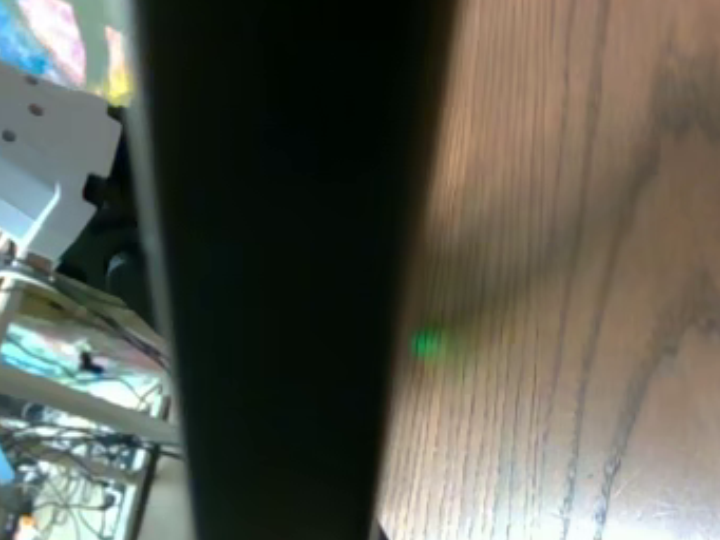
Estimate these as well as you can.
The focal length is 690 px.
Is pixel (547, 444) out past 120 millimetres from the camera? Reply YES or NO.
YES
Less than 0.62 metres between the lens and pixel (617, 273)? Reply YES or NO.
YES
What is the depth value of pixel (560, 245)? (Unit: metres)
I'd say 0.309 metres.
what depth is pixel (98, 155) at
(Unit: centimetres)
Close to 28.3 centimetres.
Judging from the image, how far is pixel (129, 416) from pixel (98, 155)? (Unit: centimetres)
~157.5 centimetres
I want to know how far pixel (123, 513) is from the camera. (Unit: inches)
Pixel (123, 513) sits about 91.4 inches away.
